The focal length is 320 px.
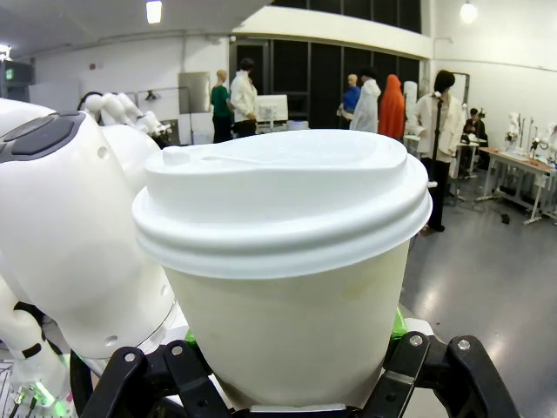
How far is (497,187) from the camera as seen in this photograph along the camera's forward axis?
4.45 metres

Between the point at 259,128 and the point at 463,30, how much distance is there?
17.983 ft

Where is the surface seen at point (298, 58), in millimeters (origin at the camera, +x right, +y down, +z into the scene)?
(421, -3304, 6120)

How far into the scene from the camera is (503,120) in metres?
5.24

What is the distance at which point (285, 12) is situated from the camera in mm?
5450

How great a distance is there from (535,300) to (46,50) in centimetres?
799.5

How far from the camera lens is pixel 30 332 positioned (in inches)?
21.32

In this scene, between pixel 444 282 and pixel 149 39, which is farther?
pixel 149 39

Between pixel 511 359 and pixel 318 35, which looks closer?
pixel 511 359

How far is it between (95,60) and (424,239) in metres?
6.34

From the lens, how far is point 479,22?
16.559 ft

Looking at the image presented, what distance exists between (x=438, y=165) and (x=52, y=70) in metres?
6.73

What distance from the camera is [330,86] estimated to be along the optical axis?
6.51 meters

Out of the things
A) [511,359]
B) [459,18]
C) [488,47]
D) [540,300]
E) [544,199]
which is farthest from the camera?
[459,18]

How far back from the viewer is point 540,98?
4.18 metres

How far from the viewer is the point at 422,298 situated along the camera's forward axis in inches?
87.23

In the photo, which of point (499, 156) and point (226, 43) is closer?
point (499, 156)

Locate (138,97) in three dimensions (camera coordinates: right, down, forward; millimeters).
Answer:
(-2731, -2313, 5478)

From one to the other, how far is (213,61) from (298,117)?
215.0 cm

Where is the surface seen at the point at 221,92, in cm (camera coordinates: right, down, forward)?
(-84.0, -179.9, 435.8)

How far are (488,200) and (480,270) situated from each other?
238.5cm

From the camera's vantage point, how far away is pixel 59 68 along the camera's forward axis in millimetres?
4681

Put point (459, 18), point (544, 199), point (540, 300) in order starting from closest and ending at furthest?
point (540, 300) → point (544, 199) → point (459, 18)
